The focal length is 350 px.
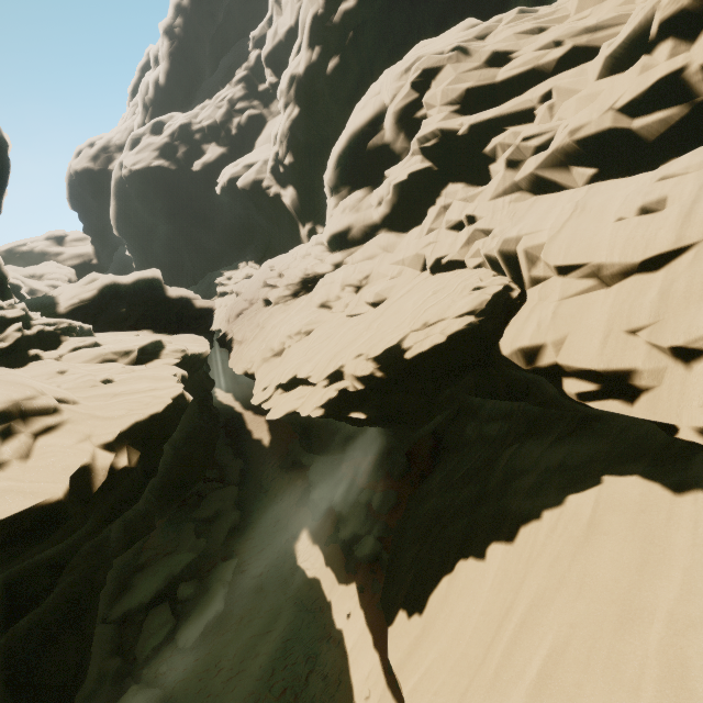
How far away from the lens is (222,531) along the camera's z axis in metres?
22.2

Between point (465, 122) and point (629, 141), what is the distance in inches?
287

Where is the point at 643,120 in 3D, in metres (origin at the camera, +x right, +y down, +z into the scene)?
(9.22, -7.31, 11.11)

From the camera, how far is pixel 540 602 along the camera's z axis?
25.0ft

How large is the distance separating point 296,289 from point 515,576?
75.0 feet

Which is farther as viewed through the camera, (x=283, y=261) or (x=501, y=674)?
(x=283, y=261)

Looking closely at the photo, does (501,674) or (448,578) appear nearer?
(501,674)

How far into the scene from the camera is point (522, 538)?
921 cm

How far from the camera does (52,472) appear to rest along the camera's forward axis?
612 cm

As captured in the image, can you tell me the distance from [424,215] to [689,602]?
18.3 metres

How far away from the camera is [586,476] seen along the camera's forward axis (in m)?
9.73

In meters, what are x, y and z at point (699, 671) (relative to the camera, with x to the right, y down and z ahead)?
(4.78, 4.41, 4.84)

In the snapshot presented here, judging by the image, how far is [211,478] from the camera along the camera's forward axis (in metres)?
27.8

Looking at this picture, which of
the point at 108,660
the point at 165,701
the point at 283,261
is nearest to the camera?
the point at 165,701

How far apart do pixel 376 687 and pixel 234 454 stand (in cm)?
2197

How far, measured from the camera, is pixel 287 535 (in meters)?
22.4

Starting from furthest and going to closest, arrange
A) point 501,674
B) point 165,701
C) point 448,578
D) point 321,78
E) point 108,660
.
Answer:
point 321,78 → point 108,660 → point 165,701 → point 448,578 → point 501,674

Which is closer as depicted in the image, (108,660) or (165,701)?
(165,701)

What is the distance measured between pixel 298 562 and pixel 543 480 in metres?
15.6

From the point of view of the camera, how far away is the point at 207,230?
2276 inches

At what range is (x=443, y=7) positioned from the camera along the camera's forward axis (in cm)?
3138

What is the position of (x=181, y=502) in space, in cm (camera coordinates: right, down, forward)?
(-1201, 1069, 2488)

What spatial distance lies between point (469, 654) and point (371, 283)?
17037mm
